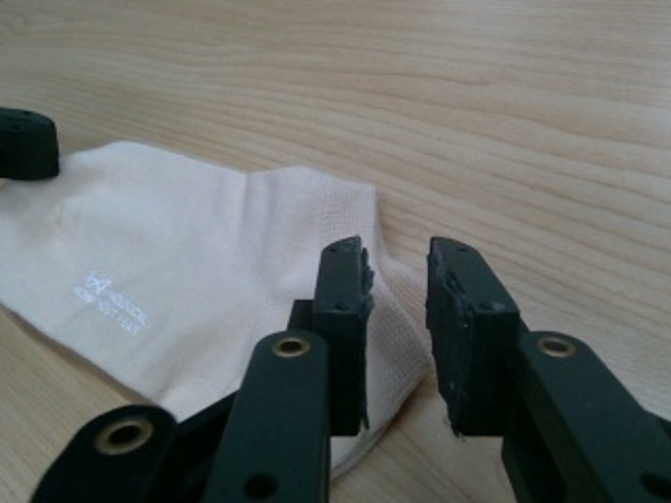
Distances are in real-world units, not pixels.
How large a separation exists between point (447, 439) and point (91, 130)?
9.40 inches

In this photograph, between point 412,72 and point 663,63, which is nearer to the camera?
point 663,63

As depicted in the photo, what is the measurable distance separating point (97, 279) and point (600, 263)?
0.168 m

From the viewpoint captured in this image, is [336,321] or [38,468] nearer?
[336,321]

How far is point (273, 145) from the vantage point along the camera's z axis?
19.8cm

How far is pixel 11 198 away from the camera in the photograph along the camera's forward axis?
0.657 ft

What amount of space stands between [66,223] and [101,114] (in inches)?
3.88

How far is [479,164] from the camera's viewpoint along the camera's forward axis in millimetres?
159

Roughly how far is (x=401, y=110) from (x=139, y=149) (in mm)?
112

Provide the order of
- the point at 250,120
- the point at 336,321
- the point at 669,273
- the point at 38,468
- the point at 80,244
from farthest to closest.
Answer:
1. the point at 250,120
2. the point at 80,244
3. the point at 38,468
4. the point at 669,273
5. the point at 336,321

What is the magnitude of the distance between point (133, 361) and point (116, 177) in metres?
0.091

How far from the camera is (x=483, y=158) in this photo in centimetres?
16.0

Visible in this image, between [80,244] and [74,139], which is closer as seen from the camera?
[80,244]

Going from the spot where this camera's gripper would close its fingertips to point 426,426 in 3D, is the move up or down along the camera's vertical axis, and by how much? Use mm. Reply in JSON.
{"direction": "down", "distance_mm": 37}

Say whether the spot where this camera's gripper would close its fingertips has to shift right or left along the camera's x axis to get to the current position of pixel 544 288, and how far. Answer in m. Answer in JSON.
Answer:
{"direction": "right", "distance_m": 0.045}

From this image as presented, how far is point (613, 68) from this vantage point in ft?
0.539

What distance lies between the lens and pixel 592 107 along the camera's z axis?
0.516ft

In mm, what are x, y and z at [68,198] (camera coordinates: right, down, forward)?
(-110, -22, 192)

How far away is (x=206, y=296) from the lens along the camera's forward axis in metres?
0.134

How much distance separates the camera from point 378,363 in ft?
0.340

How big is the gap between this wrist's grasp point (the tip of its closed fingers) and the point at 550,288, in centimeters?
4.9

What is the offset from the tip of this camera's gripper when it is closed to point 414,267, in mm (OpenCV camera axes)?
(10, -4, 28)

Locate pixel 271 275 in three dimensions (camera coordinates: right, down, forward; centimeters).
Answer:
(-1.8, 0.7, 12.9)

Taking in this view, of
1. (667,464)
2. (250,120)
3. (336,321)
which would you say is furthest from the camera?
(250,120)

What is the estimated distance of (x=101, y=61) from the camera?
29.5cm

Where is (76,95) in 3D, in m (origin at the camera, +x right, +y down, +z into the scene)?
(-0.155, -0.094, 0.280)

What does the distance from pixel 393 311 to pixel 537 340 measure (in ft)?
0.133
